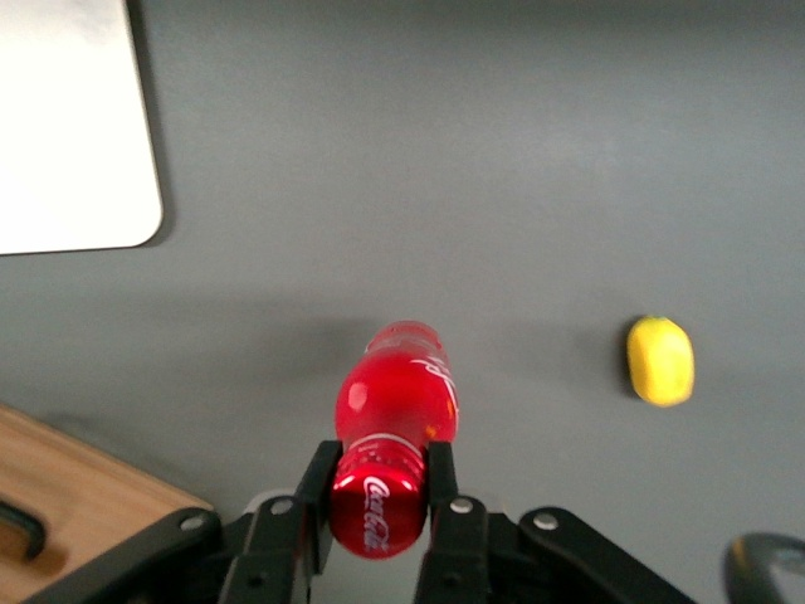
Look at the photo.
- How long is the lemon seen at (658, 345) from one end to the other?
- about 7.9 centimetres
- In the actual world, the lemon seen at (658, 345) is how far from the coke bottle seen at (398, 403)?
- about 32.5 centimetres
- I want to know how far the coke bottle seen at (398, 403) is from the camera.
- about 16.8 centimetres
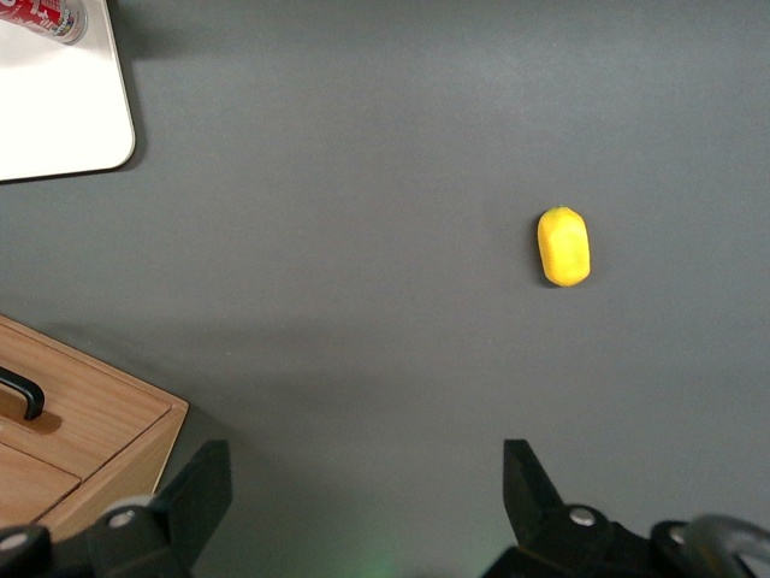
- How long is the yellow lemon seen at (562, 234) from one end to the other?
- about 8.2 centimetres
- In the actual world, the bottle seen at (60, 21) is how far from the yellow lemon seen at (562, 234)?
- about 53.5 centimetres
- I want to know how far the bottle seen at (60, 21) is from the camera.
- about 45.2 centimetres
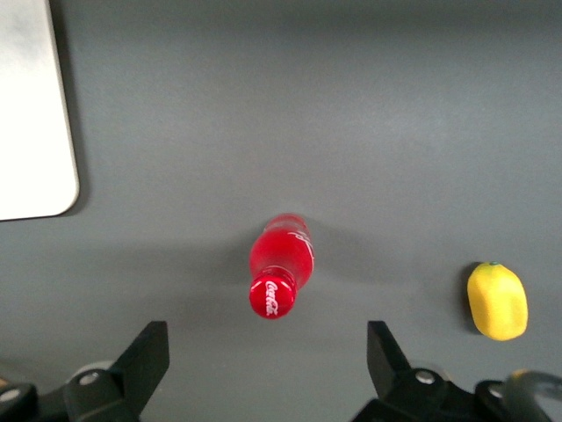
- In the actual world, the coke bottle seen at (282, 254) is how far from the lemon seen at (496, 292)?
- about 23.5 centimetres
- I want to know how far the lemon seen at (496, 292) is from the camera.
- about 32.9 centimetres
